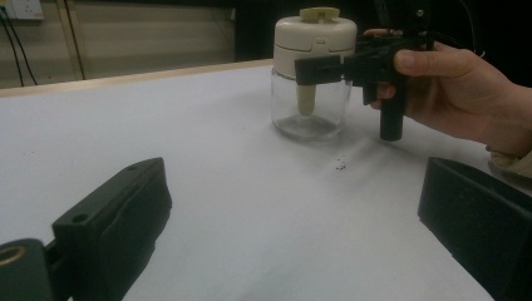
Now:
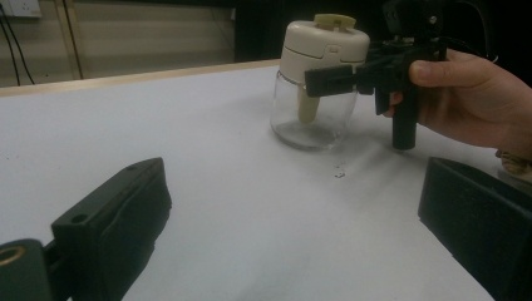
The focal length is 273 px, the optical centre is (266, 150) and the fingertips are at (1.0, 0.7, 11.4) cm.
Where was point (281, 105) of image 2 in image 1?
[280, 101]
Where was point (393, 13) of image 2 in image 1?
[383, 5]
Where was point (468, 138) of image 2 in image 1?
[452, 130]
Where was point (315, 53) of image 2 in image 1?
[304, 47]
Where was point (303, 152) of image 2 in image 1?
[303, 145]
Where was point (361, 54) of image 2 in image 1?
[348, 43]
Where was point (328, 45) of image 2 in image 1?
[315, 37]
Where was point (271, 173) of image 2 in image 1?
[274, 166]
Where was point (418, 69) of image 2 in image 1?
[402, 58]
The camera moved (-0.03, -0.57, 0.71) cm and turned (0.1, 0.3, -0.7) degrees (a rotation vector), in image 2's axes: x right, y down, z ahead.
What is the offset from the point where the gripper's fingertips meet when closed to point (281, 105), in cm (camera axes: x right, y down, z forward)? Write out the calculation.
In image 1: (280, 101)
Lens distortion: small
With the camera's turn undone = (280, 101) rotated by (-0.1, -0.3, 0.7) degrees = (279, 102)
Shift in y = 102 − 105 = -3 px, too small to triangulate
Depth by eye ≈ 27.3 cm
Right of the camera = (x − centre x) × depth ÷ focal length = (281 − 266) × 27.3 ÷ 273 = 1.5 cm
Down from the camera = (y − centre y) × depth ÷ focal length = (105 − 150) × 27.3 ÷ 273 = -4.5 cm
Offset = (right, down, depth) − fingertips = (1.5, -4.5, 27.3) − (1.0, 0.7, 11.4) = (0.5, -5.2, 15.9) cm
Would the fingertips close on that exact spot? no
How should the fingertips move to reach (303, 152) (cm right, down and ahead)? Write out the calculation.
In image 1: (303, 145)
Lens distortion: small
With the camera's turn undone = (303, 145) rotated by (-0.1, -0.3, 0.7) degrees = (302, 146)
Shift in y = 146 − 152 = -6 px, too small to triangulate
Depth by eye ≈ 28.2 cm
Right of the camera = (x − centre x) × depth ÷ focal length = (303 − 266) × 28.2 ÷ 273 = 3.8 cm
Down from the camera = (y − centre y) × depth ÷ focal length = (152 − 150) × 28.2 ÷ 273 = 0.2 cm
Offset = (right, down, depth) − fingertips = (3.8, 0.2, 28.2) − (1.0, 0.7, 11.4) = (2.8, -0.5, 16.8) cm
Would the fingertips close on that exact spot? no
